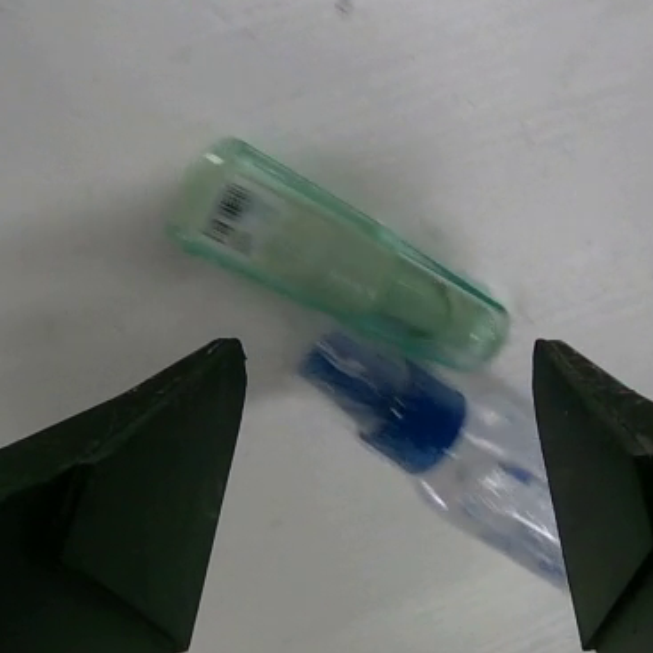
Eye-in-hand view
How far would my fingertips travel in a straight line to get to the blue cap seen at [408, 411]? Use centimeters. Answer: about 1.4 cm
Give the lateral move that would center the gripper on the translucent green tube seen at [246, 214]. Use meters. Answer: left: 0.032 m
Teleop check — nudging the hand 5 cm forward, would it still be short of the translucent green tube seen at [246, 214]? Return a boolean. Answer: false
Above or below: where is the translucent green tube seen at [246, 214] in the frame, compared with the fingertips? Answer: above
